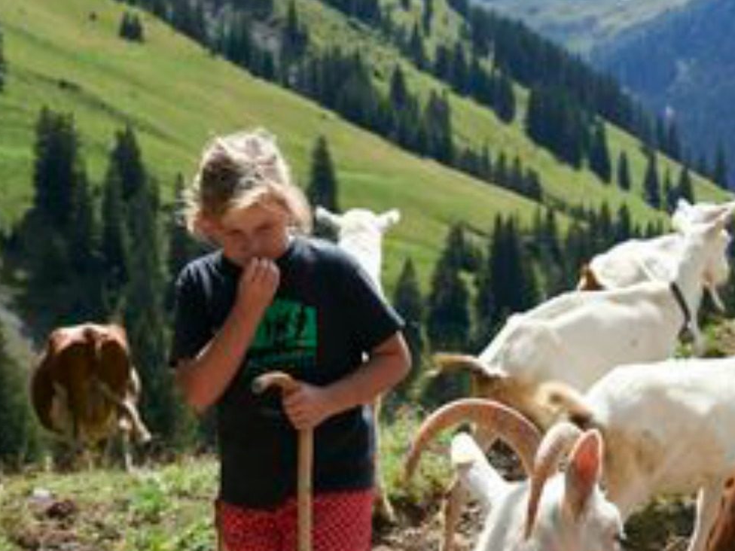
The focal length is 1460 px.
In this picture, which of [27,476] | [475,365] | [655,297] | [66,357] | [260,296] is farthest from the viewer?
[66,357]

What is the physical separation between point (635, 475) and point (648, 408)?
52 centimetres

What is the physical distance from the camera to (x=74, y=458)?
21686 millimetres

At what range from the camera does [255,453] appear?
6891 mm

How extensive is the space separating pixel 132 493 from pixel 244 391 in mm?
8581

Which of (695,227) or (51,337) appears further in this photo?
(51,337)

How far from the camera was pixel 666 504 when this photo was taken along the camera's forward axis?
12.9 metres

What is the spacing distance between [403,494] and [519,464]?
48.0 inches

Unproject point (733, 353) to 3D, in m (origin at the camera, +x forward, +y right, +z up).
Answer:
(19.76, 5.00, -1.07)

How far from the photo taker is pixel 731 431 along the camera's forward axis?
11135 millimetres

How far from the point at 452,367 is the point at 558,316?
77.1 inches

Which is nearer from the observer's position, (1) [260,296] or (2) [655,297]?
(1) [260,296]

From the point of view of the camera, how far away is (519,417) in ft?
24.6

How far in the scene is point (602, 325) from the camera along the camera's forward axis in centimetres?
1392

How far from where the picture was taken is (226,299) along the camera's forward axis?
6.83 meters

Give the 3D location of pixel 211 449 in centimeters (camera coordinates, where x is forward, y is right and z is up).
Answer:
(2453, -255, -287)

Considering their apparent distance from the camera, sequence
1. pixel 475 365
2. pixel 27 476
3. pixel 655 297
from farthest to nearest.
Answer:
1. pixel 27 476
2. pixel 655 297
3. pixel 475 365

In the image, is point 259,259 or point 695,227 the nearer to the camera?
point 259,259

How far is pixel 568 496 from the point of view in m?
6.82

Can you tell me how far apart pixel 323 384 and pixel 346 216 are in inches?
361

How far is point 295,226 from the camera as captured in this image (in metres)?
6.81

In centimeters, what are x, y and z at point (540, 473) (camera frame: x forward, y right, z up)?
(651, 77, -88)

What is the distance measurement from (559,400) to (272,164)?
3510 mm
